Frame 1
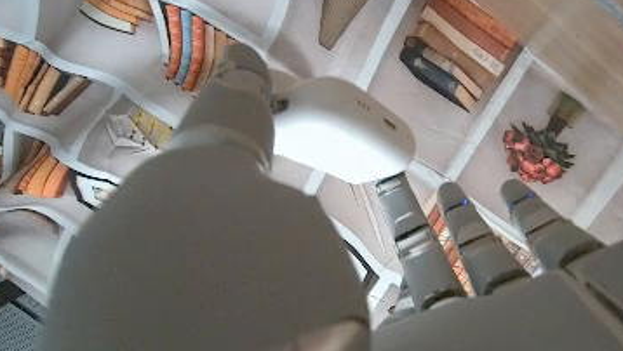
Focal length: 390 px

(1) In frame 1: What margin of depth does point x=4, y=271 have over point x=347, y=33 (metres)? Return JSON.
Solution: {"answer_m": 0.342}
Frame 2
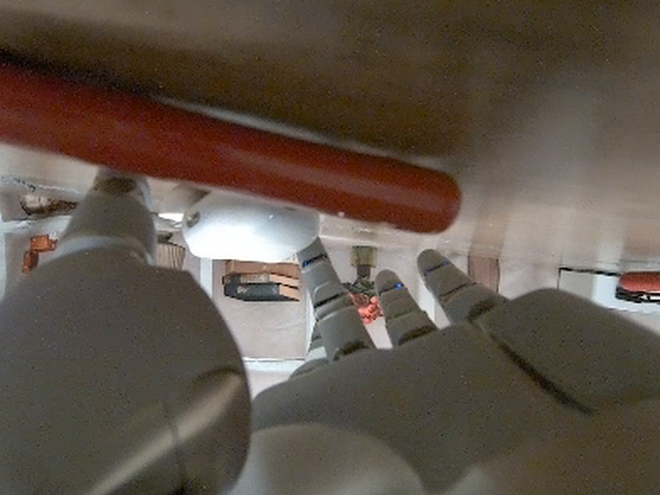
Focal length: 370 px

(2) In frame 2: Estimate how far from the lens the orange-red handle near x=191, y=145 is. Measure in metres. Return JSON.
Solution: {"answer_m": 0.058}
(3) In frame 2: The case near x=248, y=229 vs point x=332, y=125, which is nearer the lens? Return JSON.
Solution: {"answer": "point x=332, y=125"}
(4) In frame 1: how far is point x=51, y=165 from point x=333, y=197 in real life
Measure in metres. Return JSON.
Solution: {"answer_m": 0.471}
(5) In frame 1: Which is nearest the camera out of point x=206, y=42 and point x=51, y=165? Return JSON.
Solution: {"answer": "point x=206, y=42"}
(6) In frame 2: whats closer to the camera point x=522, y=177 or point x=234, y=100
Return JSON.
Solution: {"answer": "point x=234, y=100"}
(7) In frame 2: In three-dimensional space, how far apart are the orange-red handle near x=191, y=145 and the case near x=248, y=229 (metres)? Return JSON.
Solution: {"answer_m": 0.082}
